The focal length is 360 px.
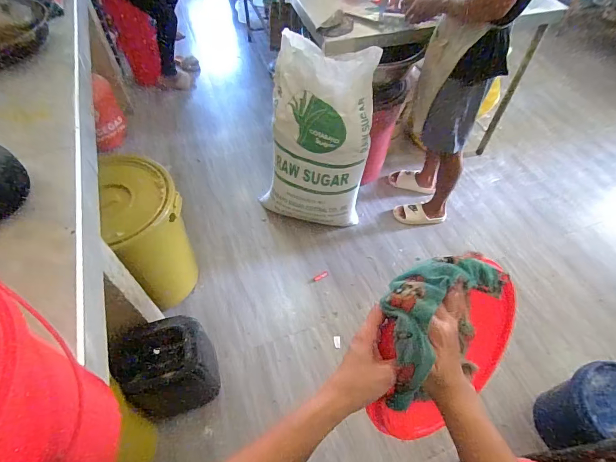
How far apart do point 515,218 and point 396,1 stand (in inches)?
47.38

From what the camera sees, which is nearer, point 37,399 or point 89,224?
point 37,399

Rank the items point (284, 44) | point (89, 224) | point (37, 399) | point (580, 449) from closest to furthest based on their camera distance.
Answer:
point (37, 399)
point (89, 224)
point (580, 449)
point (284, 44)

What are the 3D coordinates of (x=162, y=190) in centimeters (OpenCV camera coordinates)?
(-51.8, -14.2, 127.1)

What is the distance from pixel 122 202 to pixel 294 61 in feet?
2.517

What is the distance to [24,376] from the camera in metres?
0.321

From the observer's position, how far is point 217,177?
204.6cm

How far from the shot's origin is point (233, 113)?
8.167 feet

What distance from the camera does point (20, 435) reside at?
316 mm

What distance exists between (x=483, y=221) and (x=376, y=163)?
2.091 feet

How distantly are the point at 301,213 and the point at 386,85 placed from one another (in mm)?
718

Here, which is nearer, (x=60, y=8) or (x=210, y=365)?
(x=210, y=365)

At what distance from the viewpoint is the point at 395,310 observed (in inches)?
15.60

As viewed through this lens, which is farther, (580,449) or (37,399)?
(580,449)

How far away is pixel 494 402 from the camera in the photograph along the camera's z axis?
1318 millimetres

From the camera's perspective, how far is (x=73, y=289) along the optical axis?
67.5 centimetres

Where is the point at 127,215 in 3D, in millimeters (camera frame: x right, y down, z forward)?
(-600, -49, 1192)

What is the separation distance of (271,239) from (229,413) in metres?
0.810

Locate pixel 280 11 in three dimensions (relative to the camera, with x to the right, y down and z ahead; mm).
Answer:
(-149, -1173, 1931)

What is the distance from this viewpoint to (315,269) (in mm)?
1683

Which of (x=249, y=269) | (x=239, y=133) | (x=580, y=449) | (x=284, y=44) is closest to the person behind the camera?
(x=580, y=449)

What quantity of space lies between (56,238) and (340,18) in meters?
1.292

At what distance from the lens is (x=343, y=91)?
1252 mm
